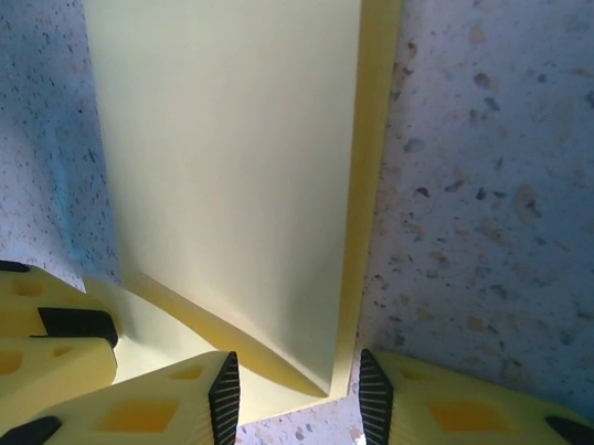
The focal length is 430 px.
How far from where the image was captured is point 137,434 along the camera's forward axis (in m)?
0.058

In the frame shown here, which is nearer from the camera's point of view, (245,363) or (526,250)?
(526,250)

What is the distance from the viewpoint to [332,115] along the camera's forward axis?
79mm

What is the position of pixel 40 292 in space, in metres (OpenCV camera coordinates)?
(-0.085, 0.023, 0.141)

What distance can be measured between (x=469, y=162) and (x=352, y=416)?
2.61 inches

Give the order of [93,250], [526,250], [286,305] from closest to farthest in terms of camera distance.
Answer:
1. [526,250]
2. [286,305]
3. [93,250]

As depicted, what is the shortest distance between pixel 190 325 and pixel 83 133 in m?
0.079

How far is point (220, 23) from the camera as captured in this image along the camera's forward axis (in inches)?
3.58

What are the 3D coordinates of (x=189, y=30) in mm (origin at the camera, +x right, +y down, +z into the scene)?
(-25, -44, 98)

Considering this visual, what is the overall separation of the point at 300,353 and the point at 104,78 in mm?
100

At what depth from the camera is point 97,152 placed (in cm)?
14.9

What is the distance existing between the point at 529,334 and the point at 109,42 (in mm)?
127

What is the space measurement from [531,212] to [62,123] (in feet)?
0.530

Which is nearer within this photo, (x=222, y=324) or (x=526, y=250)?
(x=526, y=250)

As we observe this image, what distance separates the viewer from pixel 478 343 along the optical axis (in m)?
0.077

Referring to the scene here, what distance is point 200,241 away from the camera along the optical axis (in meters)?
0.117

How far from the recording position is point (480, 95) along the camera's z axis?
0.214 ft

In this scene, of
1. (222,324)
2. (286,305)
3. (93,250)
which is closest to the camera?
(286,305)

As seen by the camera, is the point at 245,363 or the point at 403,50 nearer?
the point at 403,50

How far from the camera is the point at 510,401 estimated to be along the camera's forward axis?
0.219 ft

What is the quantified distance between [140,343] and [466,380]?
119 mm

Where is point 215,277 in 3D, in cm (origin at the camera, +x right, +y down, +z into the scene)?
(-2.2, 1.5, 11.7)

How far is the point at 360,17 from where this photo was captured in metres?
0.071
